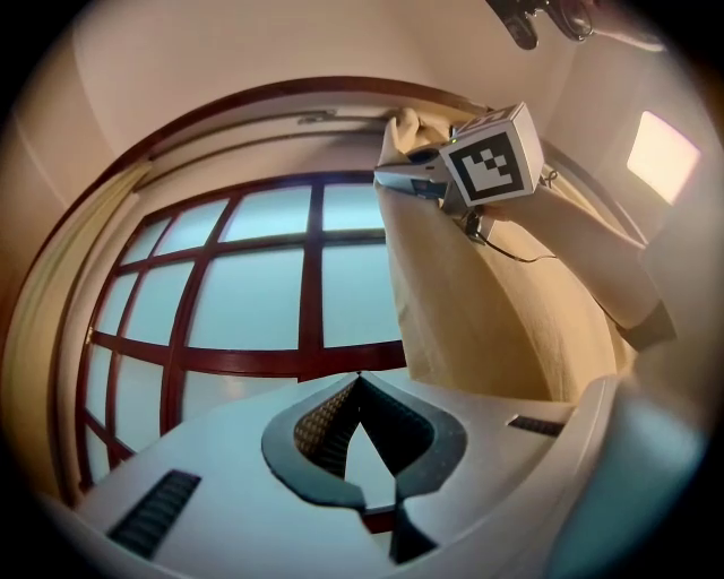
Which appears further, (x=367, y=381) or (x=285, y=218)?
(x=285, y=218)

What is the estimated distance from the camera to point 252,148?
63.4 centimetres

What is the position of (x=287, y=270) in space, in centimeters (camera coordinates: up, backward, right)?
(3.3, -32.6, -14.8)

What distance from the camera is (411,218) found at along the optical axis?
7.30 inches

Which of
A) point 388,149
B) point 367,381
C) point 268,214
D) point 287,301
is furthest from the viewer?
point 268,214

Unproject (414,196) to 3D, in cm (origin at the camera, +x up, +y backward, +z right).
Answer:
(12.0, -20.4, 7.0)

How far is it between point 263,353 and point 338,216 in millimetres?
347

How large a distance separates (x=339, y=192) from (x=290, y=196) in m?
0.15

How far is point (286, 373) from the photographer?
0.770ft

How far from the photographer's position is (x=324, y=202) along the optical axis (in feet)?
1.43

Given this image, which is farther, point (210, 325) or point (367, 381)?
point (210, 325)

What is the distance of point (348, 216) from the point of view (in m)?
0.41

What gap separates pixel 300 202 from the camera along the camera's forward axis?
436mm

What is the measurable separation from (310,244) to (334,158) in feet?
1.56

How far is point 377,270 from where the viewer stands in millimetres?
339

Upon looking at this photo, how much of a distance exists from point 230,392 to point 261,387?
60 mm

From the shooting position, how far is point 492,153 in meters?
0.10
